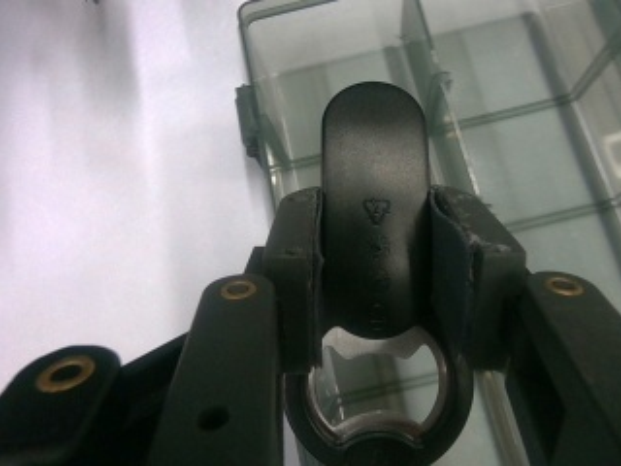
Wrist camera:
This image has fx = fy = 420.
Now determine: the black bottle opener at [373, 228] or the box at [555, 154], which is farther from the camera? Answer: box
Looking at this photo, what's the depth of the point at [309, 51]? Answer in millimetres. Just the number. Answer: 197
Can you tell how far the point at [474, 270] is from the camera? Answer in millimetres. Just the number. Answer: 69
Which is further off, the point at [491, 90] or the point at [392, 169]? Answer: point at [491, 90]
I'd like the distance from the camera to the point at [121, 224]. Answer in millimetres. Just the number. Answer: 191
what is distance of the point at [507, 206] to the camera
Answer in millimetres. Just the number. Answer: 164
